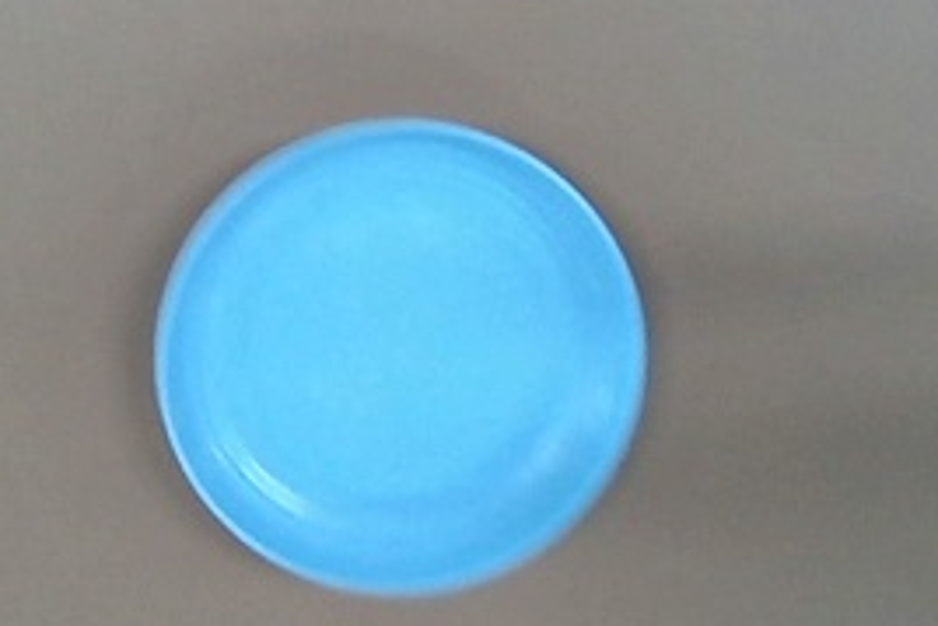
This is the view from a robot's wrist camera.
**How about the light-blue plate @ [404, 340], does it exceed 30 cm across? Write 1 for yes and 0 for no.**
0

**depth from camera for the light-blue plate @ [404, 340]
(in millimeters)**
566 mm

